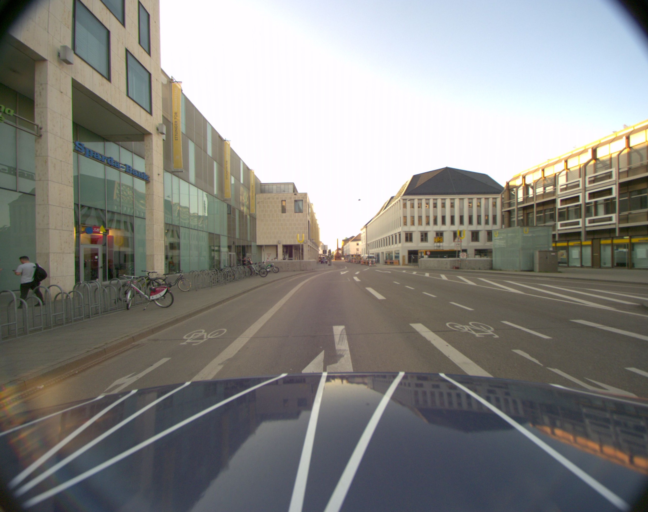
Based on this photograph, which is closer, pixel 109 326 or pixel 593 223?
pixel 109 326

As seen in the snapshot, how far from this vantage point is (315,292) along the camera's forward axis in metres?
10.6

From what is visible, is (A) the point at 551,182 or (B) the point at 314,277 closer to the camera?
(B) the point at 314,277

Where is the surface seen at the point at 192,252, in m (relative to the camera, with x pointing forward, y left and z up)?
(23.22, 13.53, 0.62)

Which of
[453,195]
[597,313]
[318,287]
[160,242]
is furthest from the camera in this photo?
[453,195]

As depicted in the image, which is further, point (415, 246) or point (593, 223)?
point (415, 246)

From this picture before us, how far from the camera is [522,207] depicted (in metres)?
30.7

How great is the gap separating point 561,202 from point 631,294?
23202 millimetres

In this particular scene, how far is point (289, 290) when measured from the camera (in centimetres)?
1165

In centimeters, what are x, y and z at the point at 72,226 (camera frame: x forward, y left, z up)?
(935, 1039, 132)

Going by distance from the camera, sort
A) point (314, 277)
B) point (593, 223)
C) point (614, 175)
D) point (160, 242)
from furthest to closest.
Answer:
1. point (593, 223)
2. point (614, 175)
3. point (314, 277)
4. point (160, 242)

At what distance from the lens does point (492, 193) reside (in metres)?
43.3

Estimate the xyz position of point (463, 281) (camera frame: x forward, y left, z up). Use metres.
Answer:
(13.41, -8.12, -1.33)

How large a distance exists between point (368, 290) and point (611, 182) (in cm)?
2775

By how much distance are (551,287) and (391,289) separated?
7.37 metres

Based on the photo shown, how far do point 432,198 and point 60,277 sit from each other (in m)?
47.6

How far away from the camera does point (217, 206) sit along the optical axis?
2844cm

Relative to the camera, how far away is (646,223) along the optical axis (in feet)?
61.6

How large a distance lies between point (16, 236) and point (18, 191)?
1998 mm

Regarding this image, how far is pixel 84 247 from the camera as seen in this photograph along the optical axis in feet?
42.3

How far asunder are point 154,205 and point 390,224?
46.3m

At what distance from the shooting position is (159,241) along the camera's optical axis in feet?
46.5

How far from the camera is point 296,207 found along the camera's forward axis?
4362 centimetres
